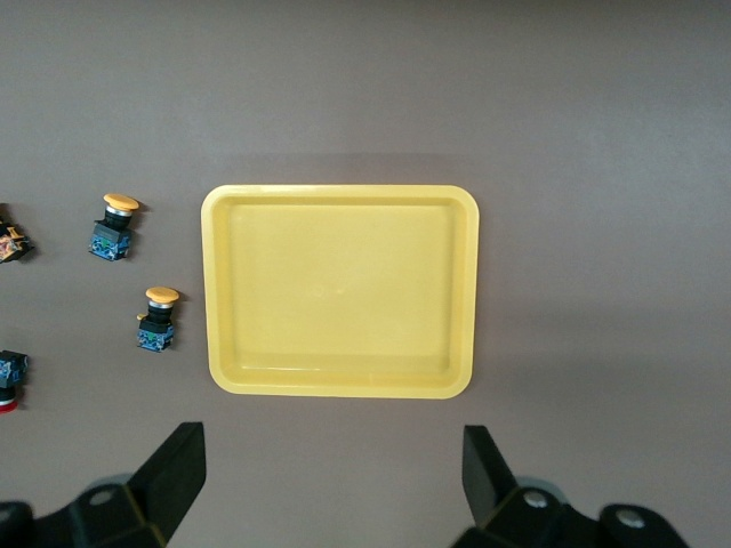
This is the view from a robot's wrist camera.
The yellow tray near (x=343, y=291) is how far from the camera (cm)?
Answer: approximately 57 cm
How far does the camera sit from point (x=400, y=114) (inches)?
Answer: approximately 21 in
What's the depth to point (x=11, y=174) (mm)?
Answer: approximately 565 mm
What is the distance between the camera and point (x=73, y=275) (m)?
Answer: approximately 0.58 m
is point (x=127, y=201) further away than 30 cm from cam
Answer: yes
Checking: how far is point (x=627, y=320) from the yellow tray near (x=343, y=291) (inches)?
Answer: approximately 14 in
